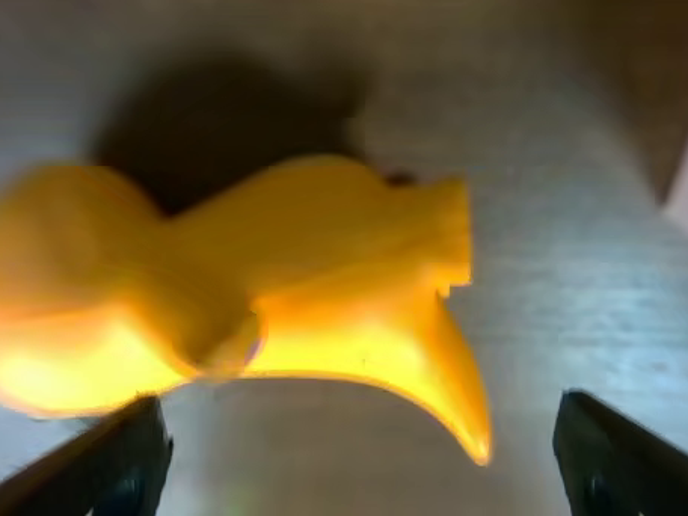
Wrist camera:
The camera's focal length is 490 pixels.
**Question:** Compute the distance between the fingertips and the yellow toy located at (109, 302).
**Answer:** Approx. 2.5 in

